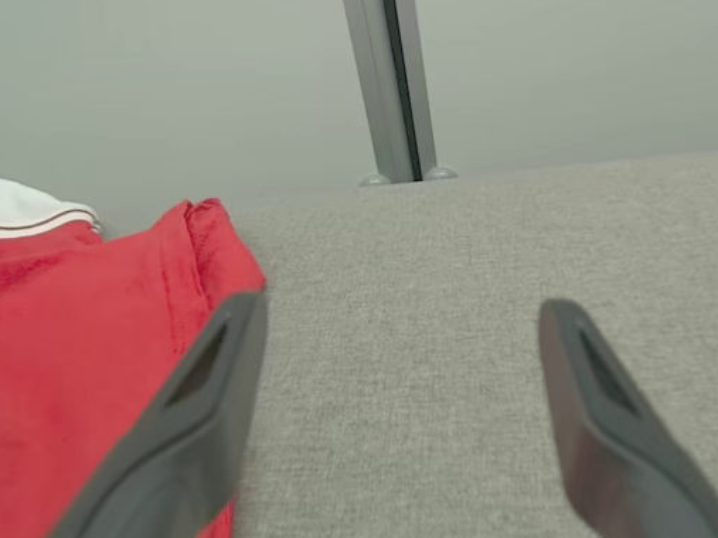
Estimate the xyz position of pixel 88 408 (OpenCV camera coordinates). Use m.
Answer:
(-0.093, 0.048, 0.245)

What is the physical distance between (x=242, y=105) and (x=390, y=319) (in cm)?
47.1

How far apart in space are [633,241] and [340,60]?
16.62 inches

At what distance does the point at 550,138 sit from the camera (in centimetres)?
65.9

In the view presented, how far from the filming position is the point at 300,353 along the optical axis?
278mm

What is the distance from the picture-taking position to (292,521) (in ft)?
0.693

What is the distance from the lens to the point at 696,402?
21.6 cm

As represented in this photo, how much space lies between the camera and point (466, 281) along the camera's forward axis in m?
0.301

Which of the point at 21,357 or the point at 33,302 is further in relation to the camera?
the point at 33,302

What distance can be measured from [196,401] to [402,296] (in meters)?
0.219

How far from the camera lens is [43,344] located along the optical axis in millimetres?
278

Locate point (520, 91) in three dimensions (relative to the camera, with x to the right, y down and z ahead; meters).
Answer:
(0.151, -0.167, 0.641)

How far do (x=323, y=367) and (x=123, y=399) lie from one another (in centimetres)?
7.2

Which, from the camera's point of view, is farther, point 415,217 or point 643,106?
point 643,106

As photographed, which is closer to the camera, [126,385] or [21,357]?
[126,385]

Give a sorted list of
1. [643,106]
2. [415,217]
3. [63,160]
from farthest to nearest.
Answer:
[63,160], [643,106], [415,217]

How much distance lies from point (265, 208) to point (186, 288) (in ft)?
0.495

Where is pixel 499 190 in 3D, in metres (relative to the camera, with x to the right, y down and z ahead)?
(0.081, -0.045, 0.393)

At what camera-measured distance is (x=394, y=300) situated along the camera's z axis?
0.298 meters

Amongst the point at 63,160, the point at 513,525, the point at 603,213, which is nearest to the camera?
the point at 513,525

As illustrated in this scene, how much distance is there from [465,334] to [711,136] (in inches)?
18.93

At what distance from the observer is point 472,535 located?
0.194 meters

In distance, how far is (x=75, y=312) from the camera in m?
0.293
